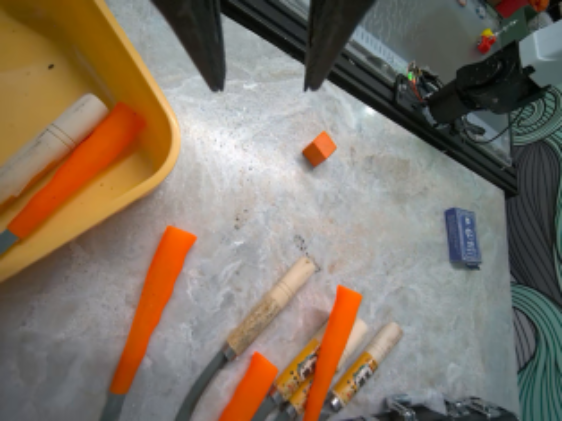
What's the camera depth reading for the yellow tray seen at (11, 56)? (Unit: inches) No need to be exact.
roughly 8 in
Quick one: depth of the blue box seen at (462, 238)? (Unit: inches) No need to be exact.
roughly 17 in
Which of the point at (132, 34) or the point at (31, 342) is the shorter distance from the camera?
the point at (31, 342)
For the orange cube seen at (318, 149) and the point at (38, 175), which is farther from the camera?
the orange cube seen at (318, 149)
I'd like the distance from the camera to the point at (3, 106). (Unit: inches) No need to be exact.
roughly 8 in
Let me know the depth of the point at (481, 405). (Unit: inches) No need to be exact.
roughly 13 in
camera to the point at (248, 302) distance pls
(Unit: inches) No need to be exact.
roughly 11 in
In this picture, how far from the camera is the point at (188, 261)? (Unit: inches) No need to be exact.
roughly 10 in
